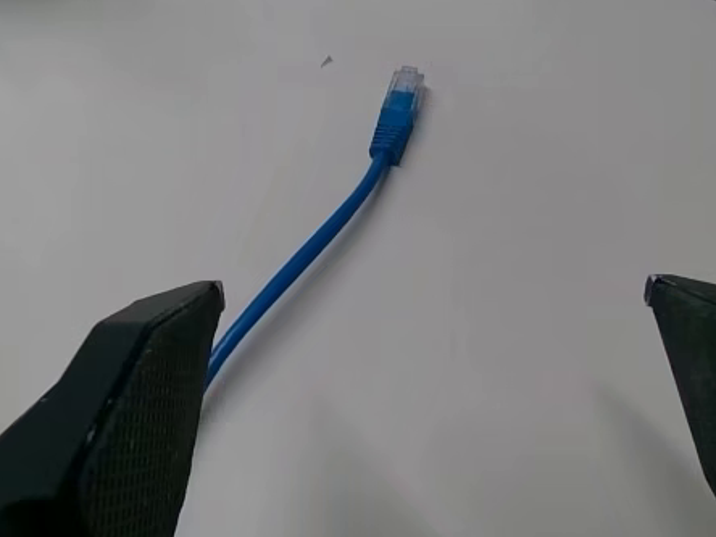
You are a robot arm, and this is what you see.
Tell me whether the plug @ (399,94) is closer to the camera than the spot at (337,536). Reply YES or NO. NO.
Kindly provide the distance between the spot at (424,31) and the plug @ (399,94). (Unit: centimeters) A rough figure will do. Approximately 5 cm.
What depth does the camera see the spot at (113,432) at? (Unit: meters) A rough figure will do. Approximately 0.06 m.
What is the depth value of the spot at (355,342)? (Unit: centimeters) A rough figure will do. Approximately 18 cm.
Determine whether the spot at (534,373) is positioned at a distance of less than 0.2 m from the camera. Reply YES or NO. YES.
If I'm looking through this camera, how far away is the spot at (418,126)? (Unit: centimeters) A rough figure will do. Approximately 22 cm.
